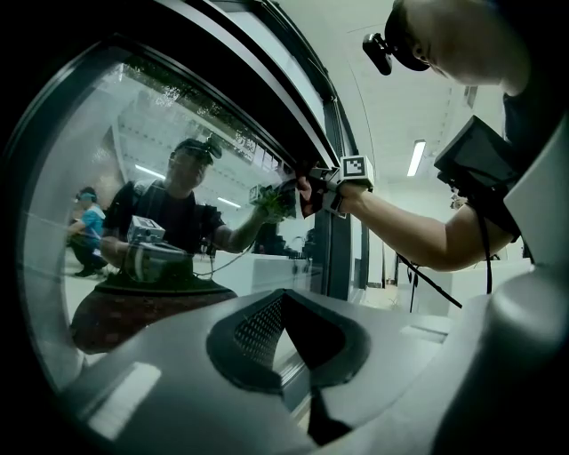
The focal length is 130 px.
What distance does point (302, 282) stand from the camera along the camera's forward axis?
1.654ft

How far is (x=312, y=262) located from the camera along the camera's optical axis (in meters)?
0.56

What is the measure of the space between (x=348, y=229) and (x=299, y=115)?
508mm

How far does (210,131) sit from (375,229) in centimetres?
44.0

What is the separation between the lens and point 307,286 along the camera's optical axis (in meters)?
0.53

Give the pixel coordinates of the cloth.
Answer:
(289, 198)

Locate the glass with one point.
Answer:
(134, 179)

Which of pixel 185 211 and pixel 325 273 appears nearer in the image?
pixel 185 211

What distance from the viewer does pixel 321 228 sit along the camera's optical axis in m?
0.61

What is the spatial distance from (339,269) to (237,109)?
0.68 metres

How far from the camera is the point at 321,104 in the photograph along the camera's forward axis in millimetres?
733

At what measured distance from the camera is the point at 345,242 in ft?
1.95

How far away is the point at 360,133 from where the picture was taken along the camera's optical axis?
1.84 metres

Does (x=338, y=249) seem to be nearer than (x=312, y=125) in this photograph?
No

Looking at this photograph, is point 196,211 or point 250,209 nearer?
point 196,211

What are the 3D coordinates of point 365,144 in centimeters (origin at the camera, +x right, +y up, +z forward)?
(148.0, 151.6, 204.7)

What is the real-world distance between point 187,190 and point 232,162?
120 mm

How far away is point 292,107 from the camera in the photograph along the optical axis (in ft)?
0.81

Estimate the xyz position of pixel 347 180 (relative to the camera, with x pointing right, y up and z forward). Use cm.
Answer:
(15.2, 11.2, 30.7)
